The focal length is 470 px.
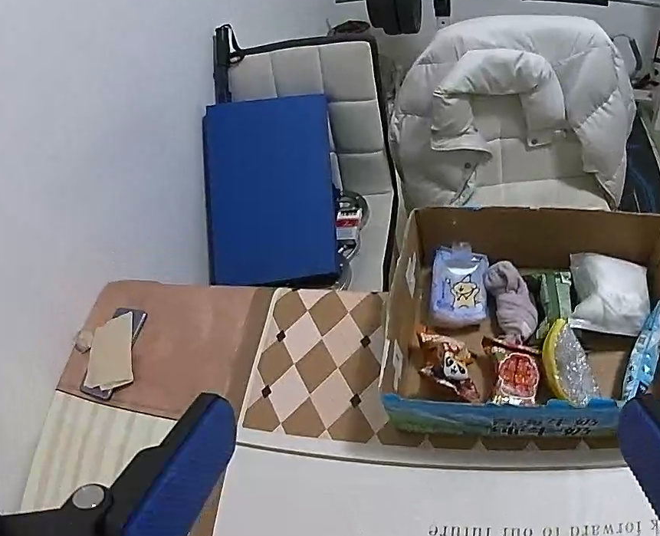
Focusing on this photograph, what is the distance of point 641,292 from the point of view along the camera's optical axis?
47.4 centimetres

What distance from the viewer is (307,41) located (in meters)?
1.041

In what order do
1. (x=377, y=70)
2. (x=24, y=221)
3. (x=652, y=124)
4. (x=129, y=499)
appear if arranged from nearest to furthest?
(x=129, y=499), (x=24, y=221), (x=377, y=70), (x=652, y=124)

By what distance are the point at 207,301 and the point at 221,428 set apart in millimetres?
631

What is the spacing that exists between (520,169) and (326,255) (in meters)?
0.534

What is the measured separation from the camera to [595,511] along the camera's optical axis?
0.398m

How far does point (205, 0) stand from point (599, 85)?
95.4 centimetres

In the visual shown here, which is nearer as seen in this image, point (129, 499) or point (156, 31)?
point (129, 499)

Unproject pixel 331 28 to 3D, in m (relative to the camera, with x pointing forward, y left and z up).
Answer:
(1.863, 0.029, 1.029)

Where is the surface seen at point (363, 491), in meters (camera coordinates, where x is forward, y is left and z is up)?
(0.486, -0.029, -0.250)

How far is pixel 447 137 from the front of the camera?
1020mm

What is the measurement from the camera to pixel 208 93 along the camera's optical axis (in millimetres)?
1075

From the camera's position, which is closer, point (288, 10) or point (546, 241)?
point (546, 241)

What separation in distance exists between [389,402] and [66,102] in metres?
0.679

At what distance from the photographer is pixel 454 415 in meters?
0.436

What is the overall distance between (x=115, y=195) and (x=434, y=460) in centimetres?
70.5

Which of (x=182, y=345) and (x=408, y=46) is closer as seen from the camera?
(x=182, y=345)

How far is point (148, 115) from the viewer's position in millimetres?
876

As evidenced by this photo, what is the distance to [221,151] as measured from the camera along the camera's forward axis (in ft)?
3.538

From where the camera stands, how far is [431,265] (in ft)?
2.080

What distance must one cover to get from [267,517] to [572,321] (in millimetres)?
421

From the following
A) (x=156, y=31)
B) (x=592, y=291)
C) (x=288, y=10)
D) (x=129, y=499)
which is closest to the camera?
(x=129, y=499)

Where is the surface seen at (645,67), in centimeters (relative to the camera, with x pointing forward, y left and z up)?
(167.3, -141.7, 94.7)
